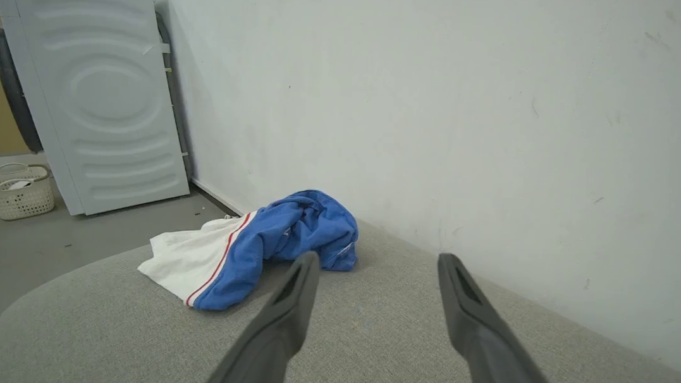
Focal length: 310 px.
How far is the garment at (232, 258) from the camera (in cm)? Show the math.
Physical size ≈ 25.1 cm
Opposite edges: (157, 282), (355, 221)
Apparent size = √((355 − 157)² + (282 − 221)²) = 207 px
Distance from the camera = focal length × physical size / apparent size = 310 × 25.1 / 207 = 37.6 cm
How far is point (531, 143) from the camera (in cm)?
45.7
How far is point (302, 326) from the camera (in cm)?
8.8
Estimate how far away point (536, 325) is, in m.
0.36
